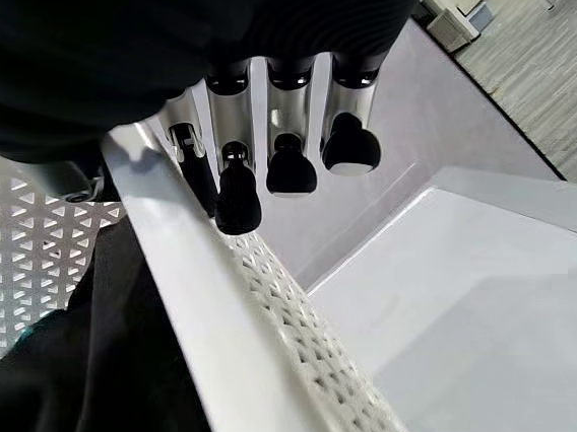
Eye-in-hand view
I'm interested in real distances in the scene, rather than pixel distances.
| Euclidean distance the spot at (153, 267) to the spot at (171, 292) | 0.8 centimeters |
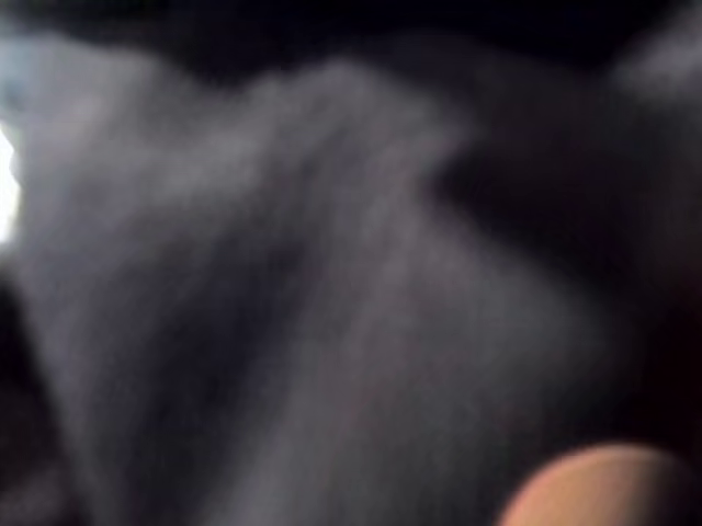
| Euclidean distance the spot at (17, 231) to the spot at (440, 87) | 9.4 centimeters |
